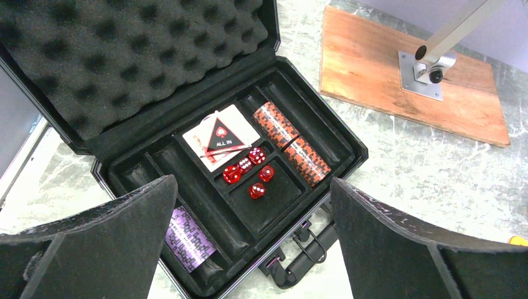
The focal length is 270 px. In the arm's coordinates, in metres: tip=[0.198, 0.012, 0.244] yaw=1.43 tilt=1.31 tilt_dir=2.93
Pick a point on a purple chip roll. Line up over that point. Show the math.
Purple chip roll: pixel (191, 246)
Going straight down, the gripper lands at: (211, 230)
Error right in the picture ≈ -0.023 m
Error up in the picture ≈ -0.021 m
Picture right, in the arm's axes = (cos(yaw), sin(yaw)) = (cos(1.43), sin(1.43)) = (0.140, 0.990)
Picture up, in the arm's axes = (-sin(yaw), cos(yaw)) = (-0.990, 0.140)
Move = error right * picture right + error up * picture up = -0.023 * (0.140, 0.990) + (-0.021) * (-0.990, 0.140) = (0.018, -0.026) m
Target = tip + move = (0.198, 0.012) + (0.018, -0.026) = (0.216, -0.014) m
Length of the move = sqrt(0.018^2 + (-0.026)^2) = 0.032 m
Lined up to begin with (within 0.02 m)? 0.032 >= 0.02, so no
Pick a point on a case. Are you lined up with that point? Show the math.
Case: pixel (142, 152)
Going straight down, the gripper lands at: (211, 230)
Error right in the picture ≈ -0.096 m
Error up in the picture ≈ 0.089 m
Picture right, in the arm's axes = (cos(yaw), sin(yaw)) = (cos(1.43), sin(1.43)) = (0.140, 0.990)
Picture up, in the arm's axes = (-sin(yaw), cos(yaw)) = (-0.990, 0.140)
Move = error right * picture right + error up * picture up = -0.096 * (0.140, 0.990) + 0.089 * (-0.990, 0.140) = (-0.102, -0.083) m
Target = tip + move = (0.198, 0.012) + (-0.102, -0.083) = (0.096, -0.071) m
Length of the move = sqrt((-0.102)^2 + (-0.083)^2) = 0.132 m
Lined up (within 0.02 m)? 0.132 >= 0.02, so no
